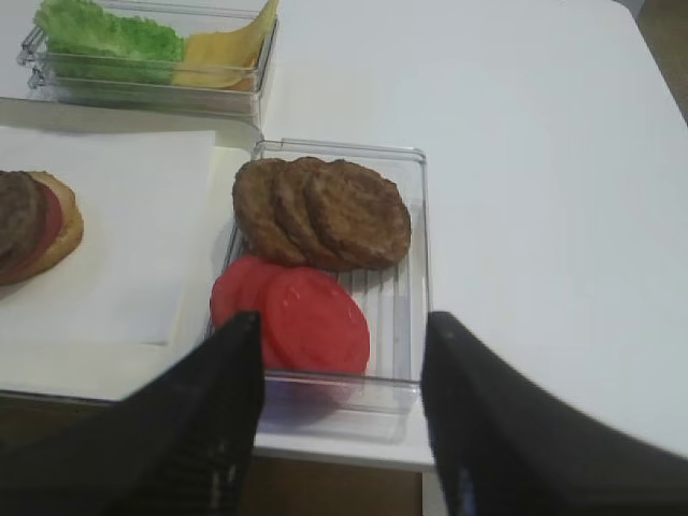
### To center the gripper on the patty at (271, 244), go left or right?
The patty at (271, 244) is positioned to the gripper's left.

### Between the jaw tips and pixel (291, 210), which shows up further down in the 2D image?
The jaw tips are further down in the 2D image.

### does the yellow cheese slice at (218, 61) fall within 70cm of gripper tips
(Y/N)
Y

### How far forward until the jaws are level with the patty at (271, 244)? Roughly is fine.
Along the tool axis, the patty at (271, 244) sits beyond the tool tip by 8in.

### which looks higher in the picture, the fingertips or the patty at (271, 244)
The patty at (271, 244) is higher in the picture.

